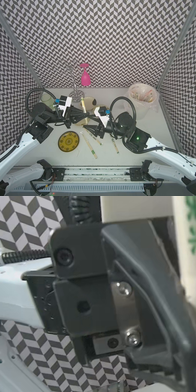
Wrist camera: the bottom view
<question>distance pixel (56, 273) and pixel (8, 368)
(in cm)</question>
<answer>31.4 centimeters</answer>
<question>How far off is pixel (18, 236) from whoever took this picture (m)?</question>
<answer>0.627 meters</answer>
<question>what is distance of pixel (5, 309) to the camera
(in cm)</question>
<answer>30.0 centimeters</answer>
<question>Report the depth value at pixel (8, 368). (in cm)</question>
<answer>40.0 centimeters</answer>
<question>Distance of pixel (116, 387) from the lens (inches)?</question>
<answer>27.7 inches</answer>
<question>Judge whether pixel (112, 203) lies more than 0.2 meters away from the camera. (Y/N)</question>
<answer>N</answer>
